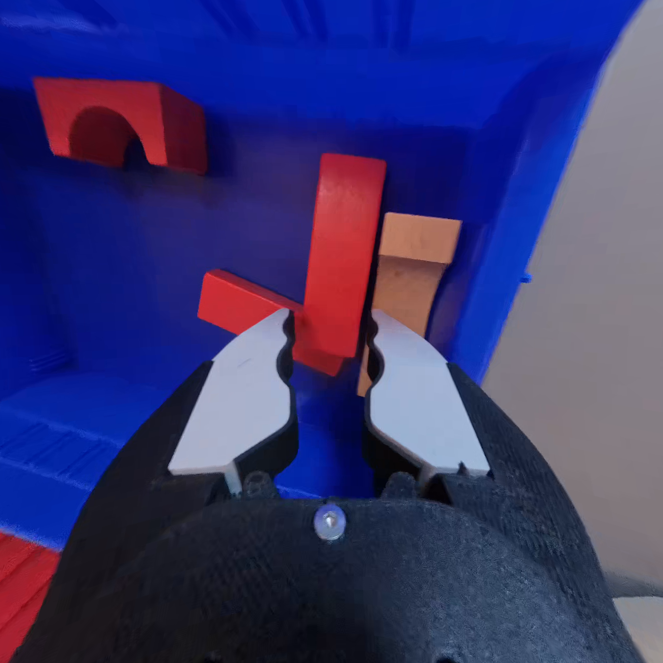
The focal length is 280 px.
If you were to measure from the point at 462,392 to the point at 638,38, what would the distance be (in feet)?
0.491

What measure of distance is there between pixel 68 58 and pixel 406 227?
15.3 centimetres

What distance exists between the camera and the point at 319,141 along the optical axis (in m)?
0.135

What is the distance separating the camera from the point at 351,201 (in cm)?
12.3

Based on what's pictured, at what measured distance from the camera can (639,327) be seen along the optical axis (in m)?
0.138

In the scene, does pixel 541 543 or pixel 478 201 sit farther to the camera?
pixel 478 201

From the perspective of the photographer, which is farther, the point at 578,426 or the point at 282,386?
the point at 578,426

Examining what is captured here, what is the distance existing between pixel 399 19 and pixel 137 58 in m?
0.098

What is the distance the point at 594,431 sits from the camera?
16.2cm

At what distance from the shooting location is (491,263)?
0.097 metres

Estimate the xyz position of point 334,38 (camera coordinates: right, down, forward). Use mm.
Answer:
(1, -87, 82)

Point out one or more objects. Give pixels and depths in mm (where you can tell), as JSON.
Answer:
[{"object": "red plank", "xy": [344, 250], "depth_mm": 129}, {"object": "blue bin", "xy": [484, 250], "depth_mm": 97}, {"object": "tan arch block", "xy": [409, 272], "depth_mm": 131}, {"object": "red arch block", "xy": [118, 122]}]

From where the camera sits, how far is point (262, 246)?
16.1 centimetres

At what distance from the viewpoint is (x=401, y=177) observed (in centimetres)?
13.3

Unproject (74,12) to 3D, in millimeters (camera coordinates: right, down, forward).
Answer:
(-80, -99, 86)

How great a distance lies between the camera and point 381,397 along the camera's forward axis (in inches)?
3.17

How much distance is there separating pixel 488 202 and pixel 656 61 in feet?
0.285

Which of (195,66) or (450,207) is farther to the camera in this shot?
(450,207)
